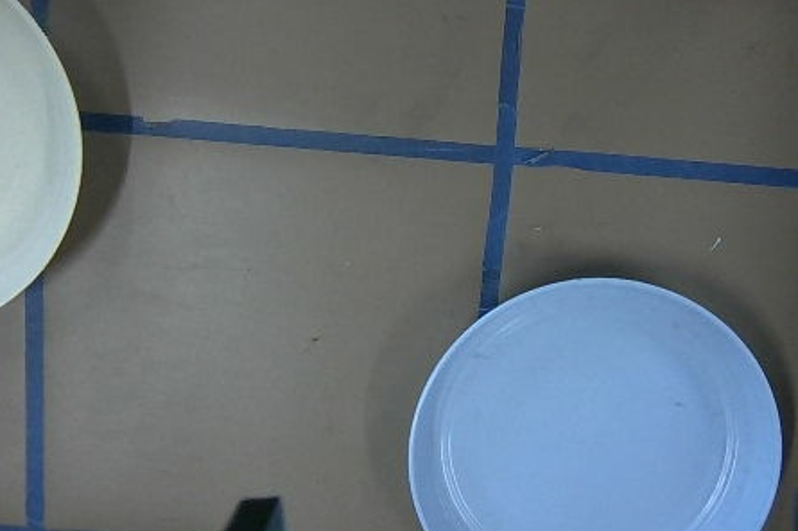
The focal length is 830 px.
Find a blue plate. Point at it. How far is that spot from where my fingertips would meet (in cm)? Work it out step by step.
Where the fingertips would meet: pixel (534, 517), depth ≈ 16.0 cm
Blue plate: pixel (598, 440), depth ≈ 46.7 cm
Forward = object depth − fingertip depth = 46.7 − 16.0 = 30.7 cm
Right of the fingertips ≈ 5.6 cm
Down from the fingertips ≈ 7.2 cm
Total distance = √(forward² + right² + down²) = √(30.7² + 5.6² + 7.2²) = 32.0 cm
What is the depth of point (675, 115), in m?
0.442
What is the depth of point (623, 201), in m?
0.449
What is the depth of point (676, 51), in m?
0.437
